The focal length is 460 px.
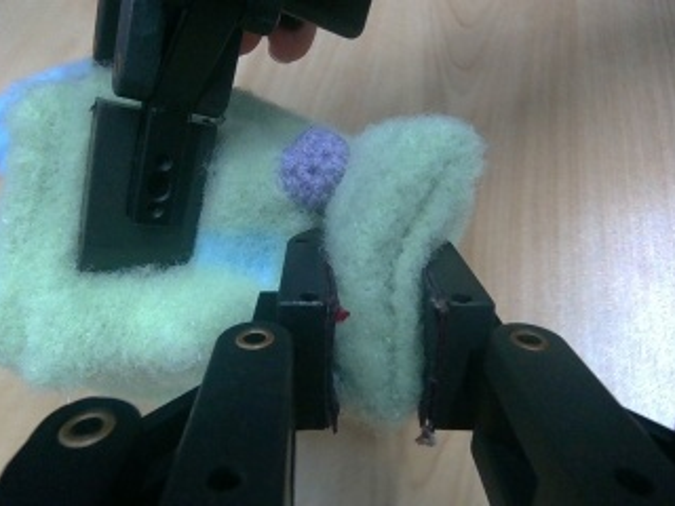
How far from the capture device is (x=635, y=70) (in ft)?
0.609

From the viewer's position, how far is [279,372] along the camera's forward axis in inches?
2.48

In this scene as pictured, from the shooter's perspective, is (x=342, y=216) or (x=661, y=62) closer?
(x=342, y=216)

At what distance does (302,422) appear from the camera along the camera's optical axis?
79 millimetres

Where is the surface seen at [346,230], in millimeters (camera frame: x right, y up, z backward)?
(2, 4, -90)

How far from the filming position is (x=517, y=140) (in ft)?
0.604

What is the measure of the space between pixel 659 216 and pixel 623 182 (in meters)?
0.017

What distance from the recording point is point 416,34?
0.760 feet

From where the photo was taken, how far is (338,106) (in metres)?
0.221

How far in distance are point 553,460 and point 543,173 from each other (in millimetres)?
143

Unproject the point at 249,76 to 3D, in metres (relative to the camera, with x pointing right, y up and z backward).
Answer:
(-0.049, 0.098, -0.252)

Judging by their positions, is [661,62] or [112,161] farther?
[661,62]

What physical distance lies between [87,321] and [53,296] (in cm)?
1.1

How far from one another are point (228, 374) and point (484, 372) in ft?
0.136

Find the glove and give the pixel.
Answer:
(138, 306)

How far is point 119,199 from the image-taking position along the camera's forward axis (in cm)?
8.5

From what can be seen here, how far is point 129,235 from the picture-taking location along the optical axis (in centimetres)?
8.9
